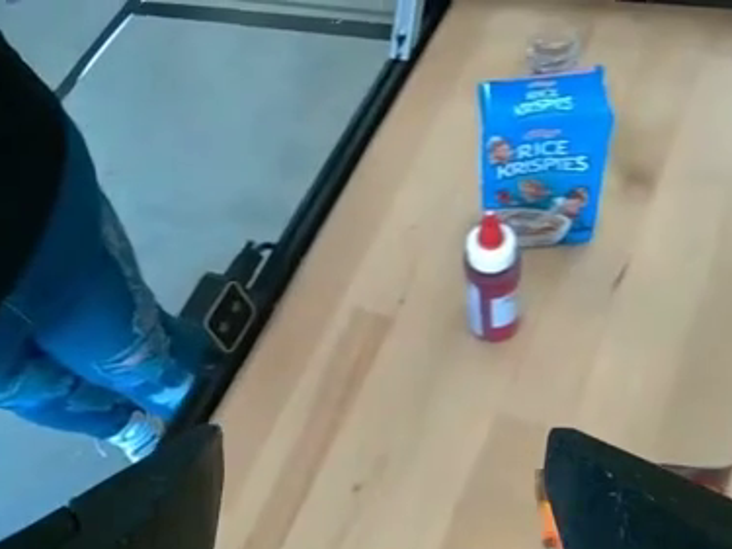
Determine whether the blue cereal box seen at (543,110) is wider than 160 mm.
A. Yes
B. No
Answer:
B
